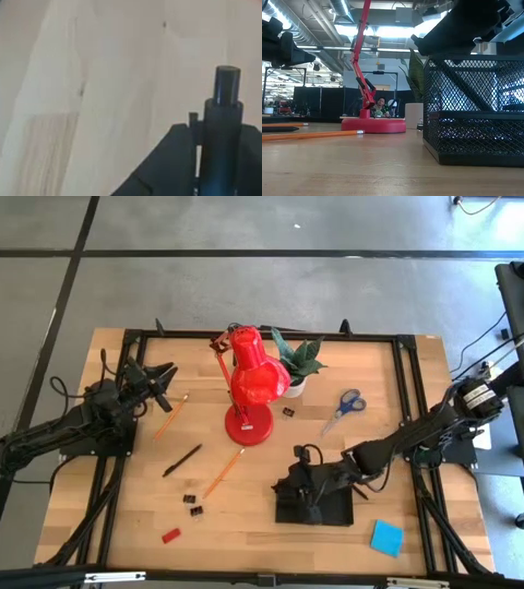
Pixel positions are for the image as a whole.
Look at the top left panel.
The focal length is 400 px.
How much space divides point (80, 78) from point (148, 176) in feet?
0.680

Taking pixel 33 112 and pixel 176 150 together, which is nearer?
pixel 176 150

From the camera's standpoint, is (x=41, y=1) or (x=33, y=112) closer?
(x=33, y=112)

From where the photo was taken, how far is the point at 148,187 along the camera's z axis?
7.2 centimetres

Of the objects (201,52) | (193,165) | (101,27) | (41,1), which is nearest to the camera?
(193,165)

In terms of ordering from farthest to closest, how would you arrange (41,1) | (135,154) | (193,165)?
(41,1) > (135,154) > (193,165)

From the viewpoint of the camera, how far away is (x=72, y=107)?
268 millimetres

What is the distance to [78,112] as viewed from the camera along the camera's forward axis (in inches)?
10.40

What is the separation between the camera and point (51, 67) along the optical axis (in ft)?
0.954

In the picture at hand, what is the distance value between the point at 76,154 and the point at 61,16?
12.0 centimetres

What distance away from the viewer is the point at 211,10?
0.286m

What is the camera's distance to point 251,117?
0.765ft

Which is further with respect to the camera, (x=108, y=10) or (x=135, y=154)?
(x=108, y=10)

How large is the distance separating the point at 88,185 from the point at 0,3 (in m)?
0.186

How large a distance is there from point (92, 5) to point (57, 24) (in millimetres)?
30

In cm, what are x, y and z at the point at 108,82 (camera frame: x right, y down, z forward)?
(-1.4, -1.0, 27.2)

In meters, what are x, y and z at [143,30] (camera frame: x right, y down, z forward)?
(0.009, -0.048, 0.291)

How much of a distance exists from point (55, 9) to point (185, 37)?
10.9 cm

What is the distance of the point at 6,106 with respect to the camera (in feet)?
0.924

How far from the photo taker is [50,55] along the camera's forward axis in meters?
0.298

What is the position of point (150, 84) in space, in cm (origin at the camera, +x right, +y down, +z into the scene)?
(1.3, -0.8, 26.3)

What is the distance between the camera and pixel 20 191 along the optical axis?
0.243m

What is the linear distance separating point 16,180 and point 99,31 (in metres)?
0.117
